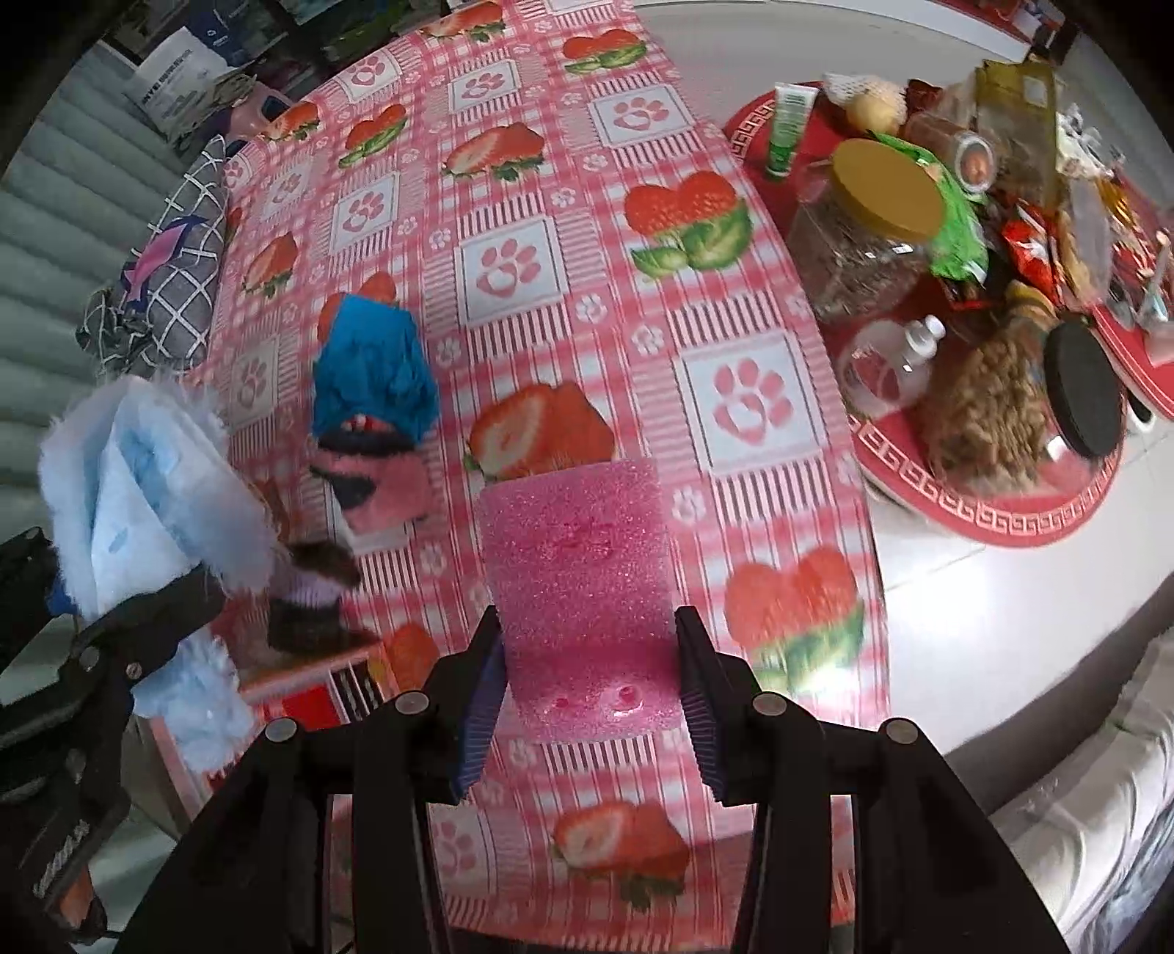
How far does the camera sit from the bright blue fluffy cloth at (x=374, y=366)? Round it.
23 cm
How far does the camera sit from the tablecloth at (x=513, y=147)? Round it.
27 cm
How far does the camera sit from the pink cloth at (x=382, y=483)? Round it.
22 cm
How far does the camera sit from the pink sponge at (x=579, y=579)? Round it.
10 cm
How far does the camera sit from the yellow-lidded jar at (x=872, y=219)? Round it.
24 cm
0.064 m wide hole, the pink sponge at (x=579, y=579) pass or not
yes
